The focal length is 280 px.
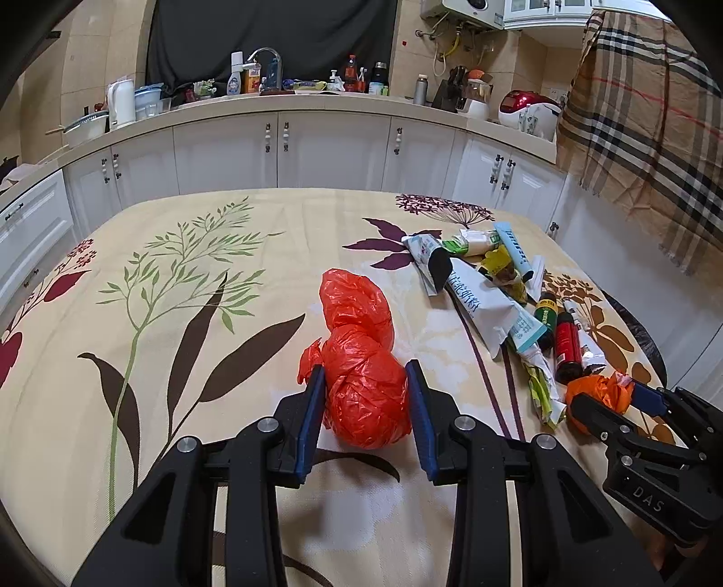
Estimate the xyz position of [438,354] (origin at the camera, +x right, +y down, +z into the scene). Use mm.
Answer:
(50, 35, 182)

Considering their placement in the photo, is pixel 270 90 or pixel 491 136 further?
pixel 270 90

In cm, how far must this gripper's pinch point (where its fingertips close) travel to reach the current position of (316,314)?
8.0

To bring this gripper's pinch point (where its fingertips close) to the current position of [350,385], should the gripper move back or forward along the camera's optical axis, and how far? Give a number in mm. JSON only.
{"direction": "back", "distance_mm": 24}

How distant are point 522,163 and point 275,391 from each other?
969 millimetres

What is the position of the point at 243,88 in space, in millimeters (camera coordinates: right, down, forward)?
(-676, -1189, 1077)

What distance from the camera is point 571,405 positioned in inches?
5.03

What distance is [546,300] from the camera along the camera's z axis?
0.212 m

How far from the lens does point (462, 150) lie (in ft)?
3.421

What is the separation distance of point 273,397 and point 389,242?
7.99 inches

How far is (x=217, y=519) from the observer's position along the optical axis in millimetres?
82

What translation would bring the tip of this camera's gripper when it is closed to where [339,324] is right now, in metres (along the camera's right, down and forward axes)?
(-0.012, -0.024, 0.000)

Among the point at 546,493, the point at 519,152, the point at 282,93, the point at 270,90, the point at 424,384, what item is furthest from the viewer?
the point at 270,90

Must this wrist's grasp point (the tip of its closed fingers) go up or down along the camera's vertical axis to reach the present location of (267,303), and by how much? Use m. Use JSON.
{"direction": "up", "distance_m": 0.035}

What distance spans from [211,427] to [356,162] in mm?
1098

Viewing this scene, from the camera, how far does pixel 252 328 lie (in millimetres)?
179

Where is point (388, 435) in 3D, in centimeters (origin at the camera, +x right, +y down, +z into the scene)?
(0.9, 5.2, 9.9)

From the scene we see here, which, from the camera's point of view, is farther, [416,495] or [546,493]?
[416,495]

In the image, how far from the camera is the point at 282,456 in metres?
0.068

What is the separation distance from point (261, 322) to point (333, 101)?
0.975 m

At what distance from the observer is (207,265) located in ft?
0.745

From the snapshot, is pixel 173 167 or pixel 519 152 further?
pixel 173 167

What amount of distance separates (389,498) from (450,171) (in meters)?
1.271

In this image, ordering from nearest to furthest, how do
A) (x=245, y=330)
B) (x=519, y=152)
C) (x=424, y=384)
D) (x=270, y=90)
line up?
(x=424, y=384)
(x=245, y=330)
(x=519, y=152)
(x=270, y=90)

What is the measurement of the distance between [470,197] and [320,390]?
1159 mm

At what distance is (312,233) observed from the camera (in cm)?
28.9

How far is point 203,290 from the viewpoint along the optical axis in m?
0.202
